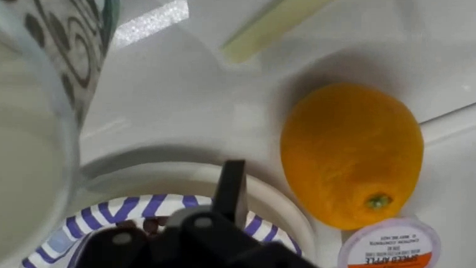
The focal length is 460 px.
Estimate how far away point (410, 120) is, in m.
0.19
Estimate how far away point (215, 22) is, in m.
0.20
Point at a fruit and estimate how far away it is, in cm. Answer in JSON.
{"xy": [352, 137], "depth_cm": 17.9}
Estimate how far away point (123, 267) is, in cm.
9.7
